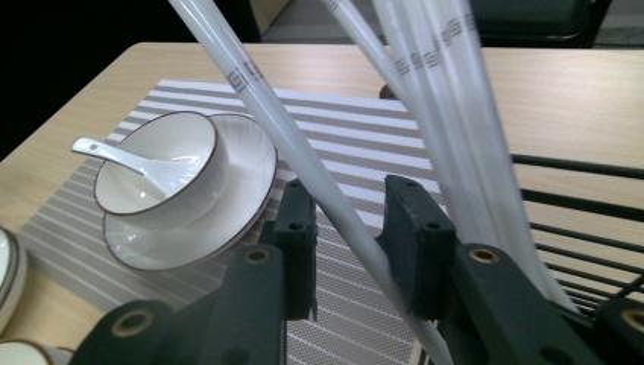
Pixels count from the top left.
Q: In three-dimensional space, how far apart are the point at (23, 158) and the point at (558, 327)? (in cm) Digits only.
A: 64.6
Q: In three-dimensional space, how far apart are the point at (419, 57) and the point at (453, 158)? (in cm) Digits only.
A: 3.7
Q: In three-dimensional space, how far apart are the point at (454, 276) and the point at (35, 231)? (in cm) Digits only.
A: 47.5
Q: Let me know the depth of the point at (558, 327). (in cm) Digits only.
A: 5.2
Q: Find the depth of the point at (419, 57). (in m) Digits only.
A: 0.112
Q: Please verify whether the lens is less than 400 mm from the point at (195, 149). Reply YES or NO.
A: YES
